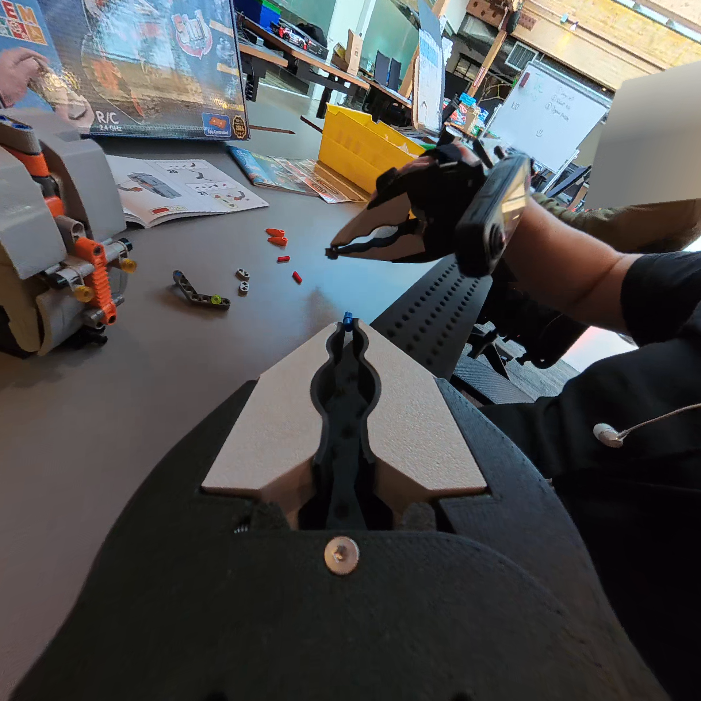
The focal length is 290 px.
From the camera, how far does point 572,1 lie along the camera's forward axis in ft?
15.172

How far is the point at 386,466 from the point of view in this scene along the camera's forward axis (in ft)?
0.226

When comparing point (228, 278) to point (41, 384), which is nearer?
point (41, 384)

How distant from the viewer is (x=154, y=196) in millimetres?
313

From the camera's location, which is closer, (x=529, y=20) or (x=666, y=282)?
(x=666, y=282)

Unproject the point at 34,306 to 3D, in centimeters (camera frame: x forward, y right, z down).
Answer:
(14.6, -15.7, -2.2)

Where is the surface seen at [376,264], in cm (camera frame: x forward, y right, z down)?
(44.0, 4.0, -12.8)

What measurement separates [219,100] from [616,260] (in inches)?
23.81

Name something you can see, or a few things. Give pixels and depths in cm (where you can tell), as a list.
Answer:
- bent dark beam [196,297]: 24.8 cm
- blue pin [347,318]
- open instruction booklet [182,190]: 35.6 cm
- kit box [144,64]: 34.5 cm
- yellow bin [360,151]: 61.8 cm
- table [114,398]: 17.8 cm

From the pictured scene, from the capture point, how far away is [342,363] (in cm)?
24.6

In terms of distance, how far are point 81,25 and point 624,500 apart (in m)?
0.627

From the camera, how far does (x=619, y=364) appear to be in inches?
10.61

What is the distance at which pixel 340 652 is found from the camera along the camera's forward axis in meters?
0.040

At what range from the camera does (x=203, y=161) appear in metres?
0.434

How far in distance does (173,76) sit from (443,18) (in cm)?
711.7

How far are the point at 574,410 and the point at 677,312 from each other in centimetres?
18.8

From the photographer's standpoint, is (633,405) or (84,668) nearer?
(84,668)

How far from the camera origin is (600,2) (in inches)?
176.23
